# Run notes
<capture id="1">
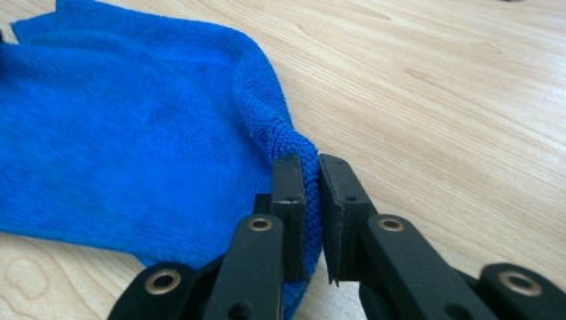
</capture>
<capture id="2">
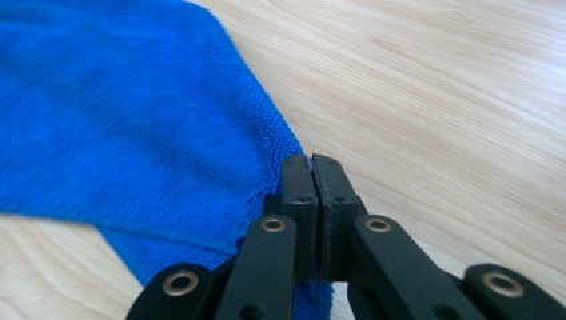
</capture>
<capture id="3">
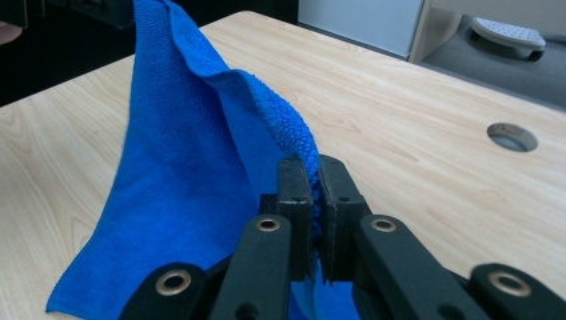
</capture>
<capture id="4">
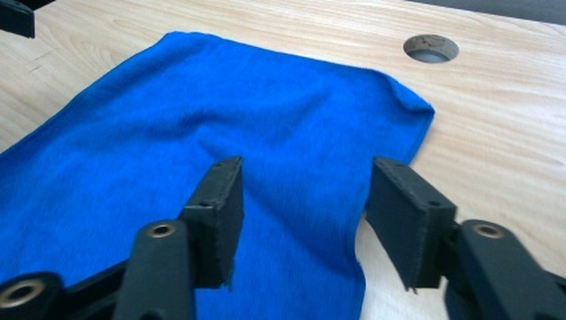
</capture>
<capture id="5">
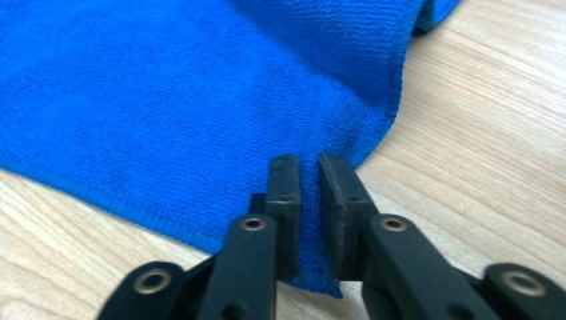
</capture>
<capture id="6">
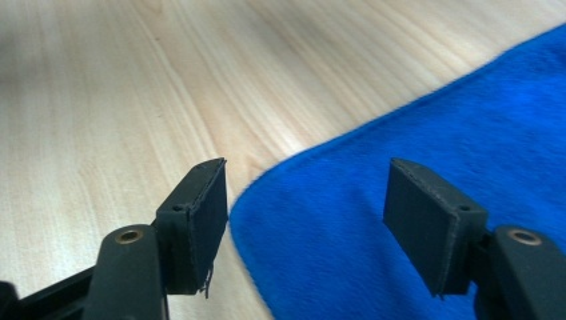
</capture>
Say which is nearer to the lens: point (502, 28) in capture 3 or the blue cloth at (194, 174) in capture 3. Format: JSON {"value": "blue cloth at (194, 174) in capture 3"}
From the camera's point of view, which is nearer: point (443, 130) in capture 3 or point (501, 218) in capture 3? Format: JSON {"value": "point (501, 218) in capture 3"}
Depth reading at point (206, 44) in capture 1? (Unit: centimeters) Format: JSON {"value_cm": 18.5}
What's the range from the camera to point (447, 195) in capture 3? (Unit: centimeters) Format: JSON {"value_cm": 27.6}
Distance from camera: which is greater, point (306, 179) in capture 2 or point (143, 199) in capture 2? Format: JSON {"value": "point (143, 199) in capture 2"}
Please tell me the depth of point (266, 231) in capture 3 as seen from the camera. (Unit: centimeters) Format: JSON {"value_cm": 7.1}
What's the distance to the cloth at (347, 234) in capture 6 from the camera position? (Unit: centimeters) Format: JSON {"value_cm": 12.3}
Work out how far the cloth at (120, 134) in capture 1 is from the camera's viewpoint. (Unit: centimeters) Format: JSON {"value_cm": 14.4}
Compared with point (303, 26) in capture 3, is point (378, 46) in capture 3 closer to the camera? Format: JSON {"value": true}
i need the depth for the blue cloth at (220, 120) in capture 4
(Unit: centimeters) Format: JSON {"value_cm": 24.7}
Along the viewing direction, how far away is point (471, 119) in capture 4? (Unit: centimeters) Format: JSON {"value_cm": 22.1}
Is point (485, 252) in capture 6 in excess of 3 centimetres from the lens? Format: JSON {"value": true}
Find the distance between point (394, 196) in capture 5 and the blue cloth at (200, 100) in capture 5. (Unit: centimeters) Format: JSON {"value_cm": 9.0}
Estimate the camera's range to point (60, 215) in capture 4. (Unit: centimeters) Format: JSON {"value_cm": 20.8}
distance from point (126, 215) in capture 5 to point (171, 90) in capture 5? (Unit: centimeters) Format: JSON {"value_cm": 5.9}
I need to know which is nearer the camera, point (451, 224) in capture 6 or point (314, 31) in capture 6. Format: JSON {"value": "point (451, 224) in capture 6"}
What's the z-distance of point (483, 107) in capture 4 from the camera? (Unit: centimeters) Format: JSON {"value_cm": 22.7}
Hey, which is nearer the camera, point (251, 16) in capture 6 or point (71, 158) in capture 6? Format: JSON {"value": "point (71, 158) in capture 6"}
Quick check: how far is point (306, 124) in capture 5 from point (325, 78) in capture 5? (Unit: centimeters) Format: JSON {"value_cm": 2.8}
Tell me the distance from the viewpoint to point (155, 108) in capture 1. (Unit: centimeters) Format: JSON {"value_cm": 15.3}
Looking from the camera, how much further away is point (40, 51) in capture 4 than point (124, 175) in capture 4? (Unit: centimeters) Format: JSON {"value_cm": 14.1}
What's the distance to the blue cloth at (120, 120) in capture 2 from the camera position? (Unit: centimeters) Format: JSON {"value_cm": 15.0}
